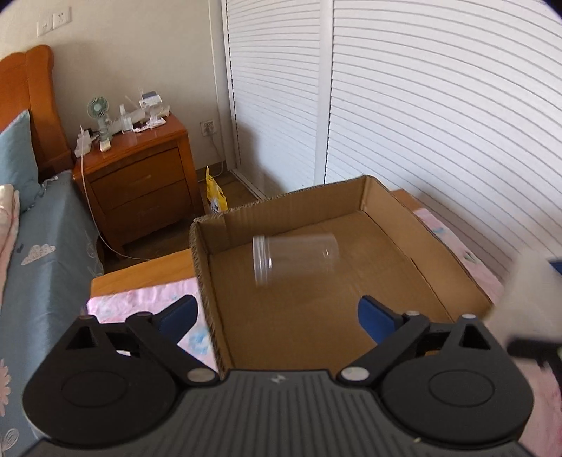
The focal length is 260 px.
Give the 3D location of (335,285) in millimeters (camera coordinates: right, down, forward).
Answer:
(66, 56, 290)

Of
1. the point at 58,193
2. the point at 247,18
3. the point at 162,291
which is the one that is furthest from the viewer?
the point at 247,18

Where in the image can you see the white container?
(527, 299)

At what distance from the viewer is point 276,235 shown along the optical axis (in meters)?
0.35

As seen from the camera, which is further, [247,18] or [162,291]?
[247,18]

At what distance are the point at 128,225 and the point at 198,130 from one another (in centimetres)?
64.6

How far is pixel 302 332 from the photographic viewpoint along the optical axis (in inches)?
9.79

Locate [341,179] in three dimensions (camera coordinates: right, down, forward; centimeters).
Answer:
(18.4, -16.4, 73.0)

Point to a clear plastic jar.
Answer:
(295, 258)

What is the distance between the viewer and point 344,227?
35.8 centimetres

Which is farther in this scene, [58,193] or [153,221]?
[153,221]

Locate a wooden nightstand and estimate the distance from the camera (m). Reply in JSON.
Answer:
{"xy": [141, 169], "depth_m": 0.859}

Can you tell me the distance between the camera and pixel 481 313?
0.617 feet

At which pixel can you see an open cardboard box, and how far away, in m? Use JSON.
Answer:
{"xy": [383, 200], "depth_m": 0.331}

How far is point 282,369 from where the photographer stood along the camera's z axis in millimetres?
222

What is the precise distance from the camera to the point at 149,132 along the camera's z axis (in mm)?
878

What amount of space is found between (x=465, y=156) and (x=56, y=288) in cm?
88.5

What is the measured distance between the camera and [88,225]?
783mm

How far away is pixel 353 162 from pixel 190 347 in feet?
1.94

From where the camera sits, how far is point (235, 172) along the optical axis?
149.8cm
